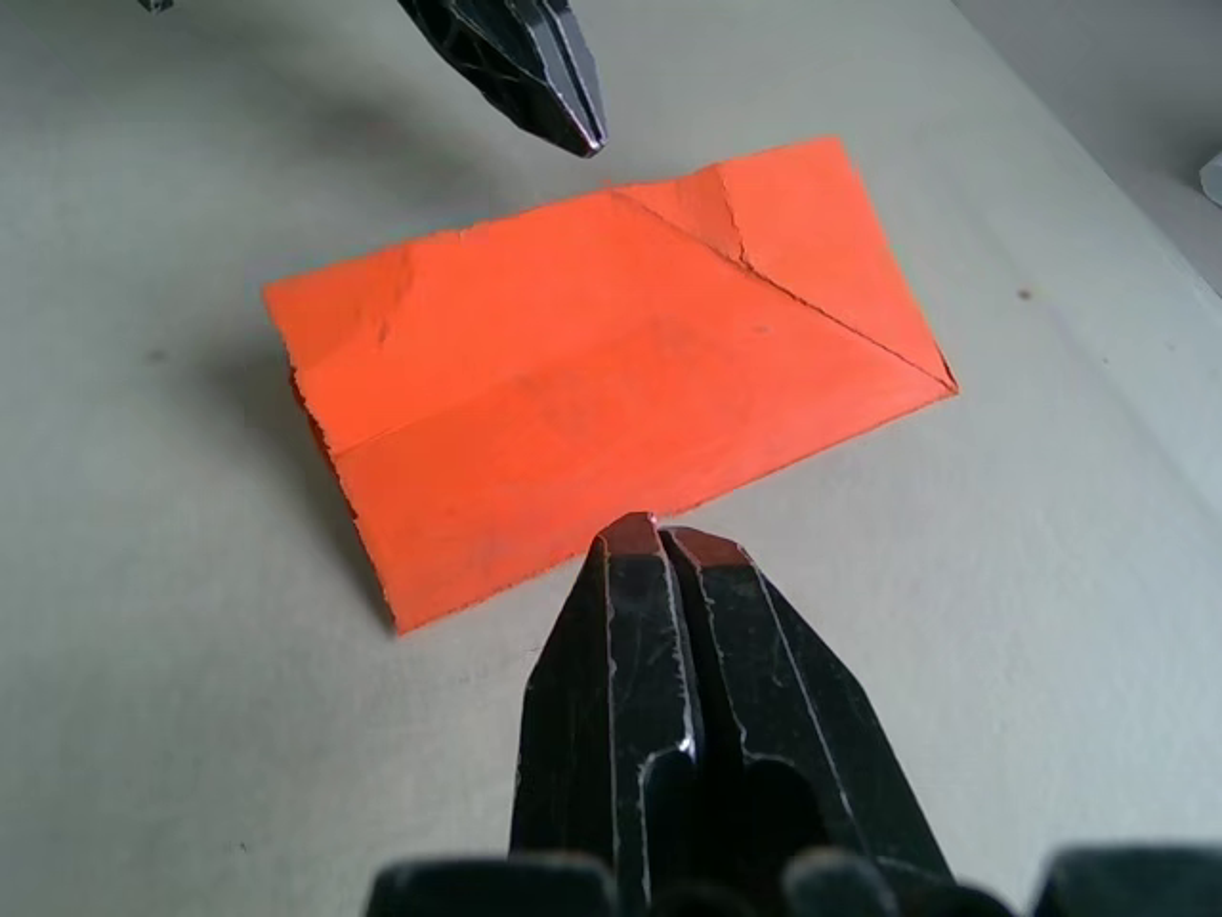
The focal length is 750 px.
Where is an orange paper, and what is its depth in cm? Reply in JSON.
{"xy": [541, 373], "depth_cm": 15.7}
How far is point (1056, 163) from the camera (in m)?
0.235
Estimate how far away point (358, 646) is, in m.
0.139
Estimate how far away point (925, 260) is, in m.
0.208
